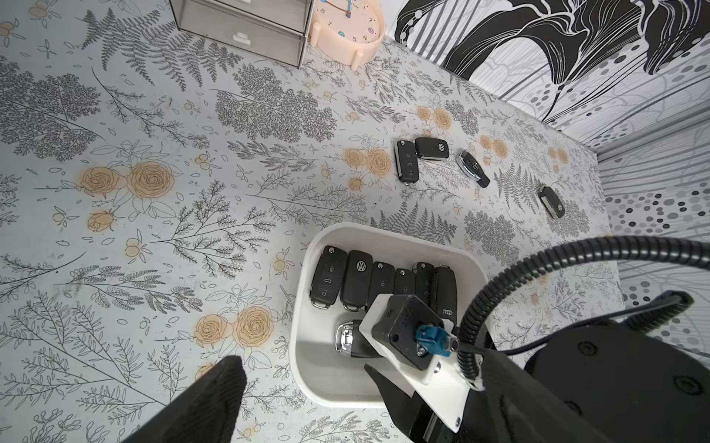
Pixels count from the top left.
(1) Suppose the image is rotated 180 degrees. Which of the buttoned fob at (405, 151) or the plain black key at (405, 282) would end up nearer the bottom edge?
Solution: The buttoned fob
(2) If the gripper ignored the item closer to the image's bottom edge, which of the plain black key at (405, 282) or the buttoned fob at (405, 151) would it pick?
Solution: The buttoned fob
